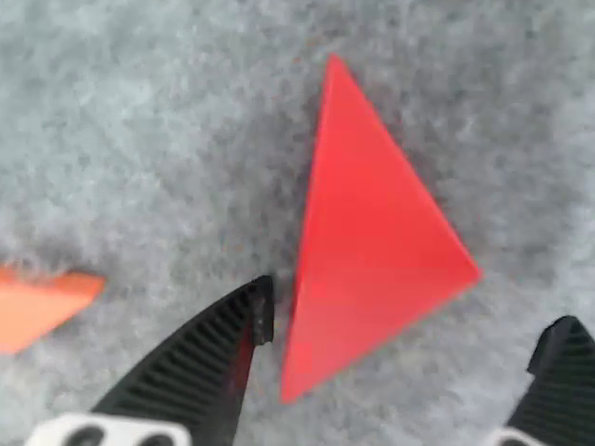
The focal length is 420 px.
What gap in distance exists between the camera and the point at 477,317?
0.127m

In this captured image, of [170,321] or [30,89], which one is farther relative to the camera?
[170,321]

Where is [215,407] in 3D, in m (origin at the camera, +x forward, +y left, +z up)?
(0.084, 0.016, -0.036)

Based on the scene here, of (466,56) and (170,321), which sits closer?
(466,56)

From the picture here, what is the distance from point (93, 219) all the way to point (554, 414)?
11.6 centimetres

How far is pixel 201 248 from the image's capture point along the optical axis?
0.121m

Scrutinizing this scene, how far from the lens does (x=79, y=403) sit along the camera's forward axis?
14.0 centimetres

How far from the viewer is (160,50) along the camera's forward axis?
0.338 ft

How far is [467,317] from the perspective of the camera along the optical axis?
5.00 inches

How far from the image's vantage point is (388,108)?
106 mm

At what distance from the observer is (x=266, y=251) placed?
121 millimetres

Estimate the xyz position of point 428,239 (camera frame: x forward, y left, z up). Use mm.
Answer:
(107, -33, -4)

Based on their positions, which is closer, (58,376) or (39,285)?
(39,285)

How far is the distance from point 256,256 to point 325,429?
6.6 cm

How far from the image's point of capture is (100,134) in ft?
0.360

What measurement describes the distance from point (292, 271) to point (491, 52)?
76 millimetres

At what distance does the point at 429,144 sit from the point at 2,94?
0.354 ft

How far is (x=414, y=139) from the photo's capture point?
0.109 metres

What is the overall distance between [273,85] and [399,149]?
35 millimetres

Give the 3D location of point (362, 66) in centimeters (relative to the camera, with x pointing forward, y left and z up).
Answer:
(10.3, -1.6, 3.8)

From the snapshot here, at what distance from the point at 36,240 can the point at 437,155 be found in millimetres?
112
